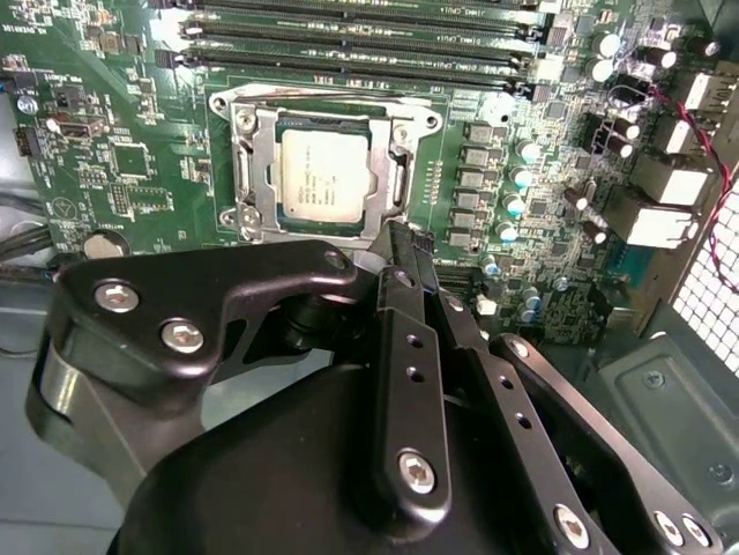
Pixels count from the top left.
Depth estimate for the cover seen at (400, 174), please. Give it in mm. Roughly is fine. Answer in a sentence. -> I'd say 210 mm.
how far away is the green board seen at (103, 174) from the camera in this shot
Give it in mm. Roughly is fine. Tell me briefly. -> About 220 mm.
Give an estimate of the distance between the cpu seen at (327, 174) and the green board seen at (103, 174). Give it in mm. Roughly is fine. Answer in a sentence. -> They're about 111 mm apart.
